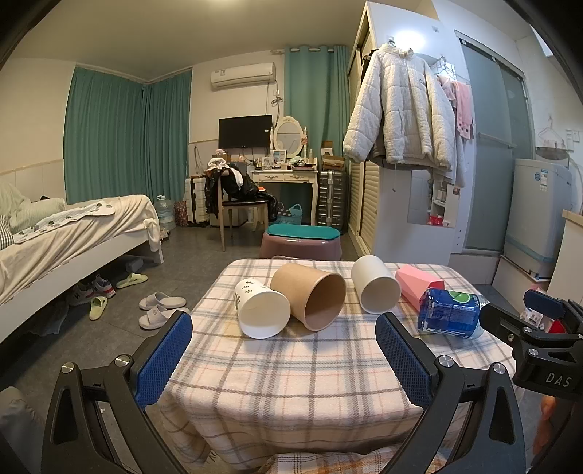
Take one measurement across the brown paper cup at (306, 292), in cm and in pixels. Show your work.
Actual span ≈ 7.4 cm
Edges: (300, 320), (313, 268)
Span in pixels = √((313 − 300)² + (320 − 268)²) = 54 px
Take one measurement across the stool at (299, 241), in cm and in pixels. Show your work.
Actual span ≈ 31.4 cm
Edges: (262, 240), (340, 243)
Span in pixels = √((340 − 262)² + (243 − 240)²) = 78 px
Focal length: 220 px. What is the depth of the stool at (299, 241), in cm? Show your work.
Depth = focal length × actual span ÷ span in pixels = 220 × 31.4 ÷ 78 = 88.6 cm
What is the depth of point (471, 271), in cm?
128.2
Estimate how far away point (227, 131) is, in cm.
263.6
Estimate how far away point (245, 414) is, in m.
0.183
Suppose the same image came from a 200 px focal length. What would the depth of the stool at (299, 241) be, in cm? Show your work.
Depth = focal length × actual span ÷ span in pixels = 200 × 31.4 ÷ 78 = 80.5 cm
